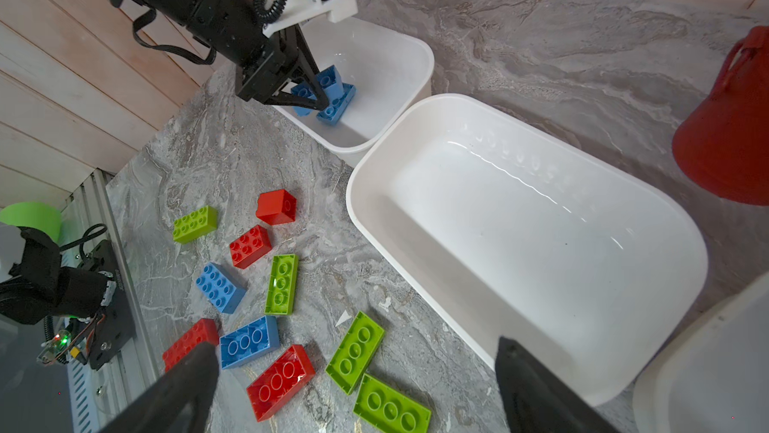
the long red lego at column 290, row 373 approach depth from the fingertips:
12.3cm
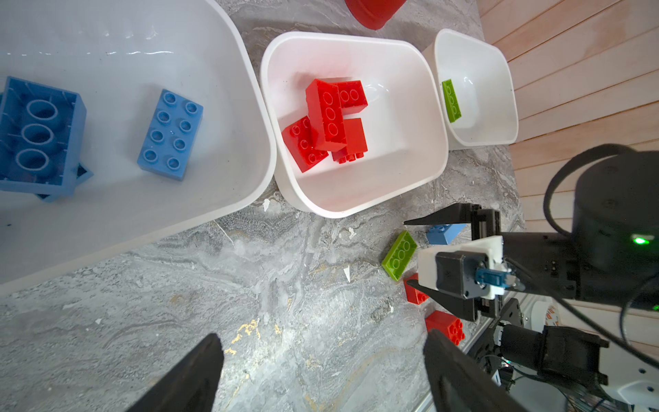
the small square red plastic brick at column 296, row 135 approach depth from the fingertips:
18.7cm
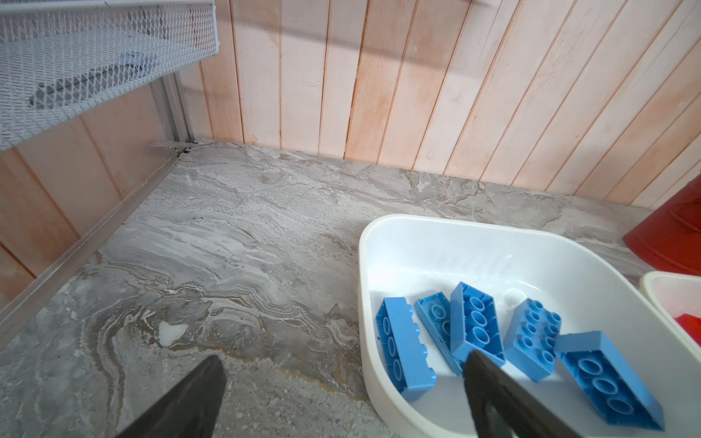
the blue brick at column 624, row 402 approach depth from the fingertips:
4.0cm
